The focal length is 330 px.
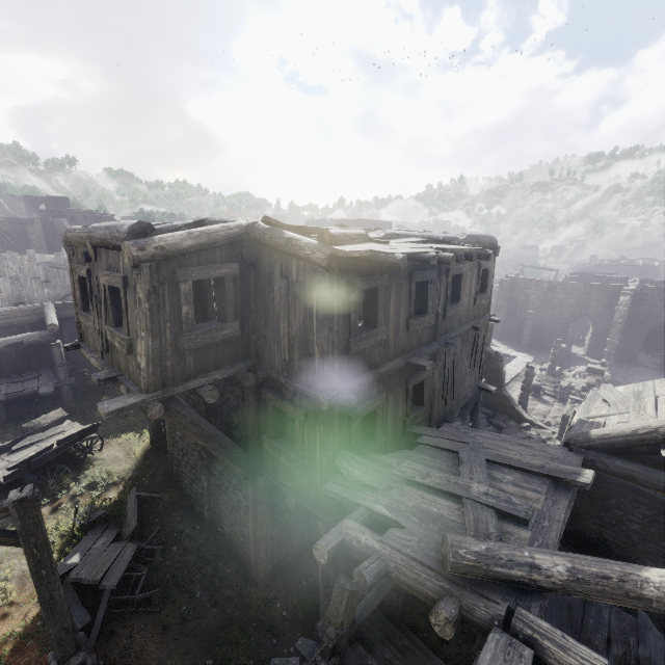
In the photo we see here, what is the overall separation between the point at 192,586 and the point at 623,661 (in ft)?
30.7

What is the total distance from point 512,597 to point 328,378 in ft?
12.8

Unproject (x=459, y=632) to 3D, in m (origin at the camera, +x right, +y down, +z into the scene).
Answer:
(3.20, 7.54, 8.37)

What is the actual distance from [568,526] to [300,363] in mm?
12290

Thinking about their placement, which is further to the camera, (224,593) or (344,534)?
(224,593)

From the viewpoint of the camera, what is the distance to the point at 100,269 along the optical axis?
6.97 meters

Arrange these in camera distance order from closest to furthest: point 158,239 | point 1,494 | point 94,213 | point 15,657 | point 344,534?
point 344,534, point 158,239, point 15,657, point 1,494, point 94,213

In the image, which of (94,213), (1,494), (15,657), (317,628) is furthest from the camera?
(94,213)

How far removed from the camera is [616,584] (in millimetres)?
3766

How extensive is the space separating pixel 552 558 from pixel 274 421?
213 inches

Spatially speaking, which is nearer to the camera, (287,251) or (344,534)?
(344,534)

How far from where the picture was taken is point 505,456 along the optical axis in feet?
22.1

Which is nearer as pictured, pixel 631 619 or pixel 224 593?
pixel 631 619

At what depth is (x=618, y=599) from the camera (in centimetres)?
376

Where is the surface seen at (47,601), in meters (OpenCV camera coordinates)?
(-4.81, 4.53, 5.61)

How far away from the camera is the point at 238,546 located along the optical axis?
373 inches

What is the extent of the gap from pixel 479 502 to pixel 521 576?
1531mm

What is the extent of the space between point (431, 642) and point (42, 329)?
19.9 metres

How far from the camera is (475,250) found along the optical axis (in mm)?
7375

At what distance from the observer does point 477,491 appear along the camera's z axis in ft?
18.4

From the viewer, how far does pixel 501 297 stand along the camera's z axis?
3578cm

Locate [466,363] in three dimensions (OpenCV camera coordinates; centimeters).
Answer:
(475, 109, 1184)

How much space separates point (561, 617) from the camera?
6.45 m
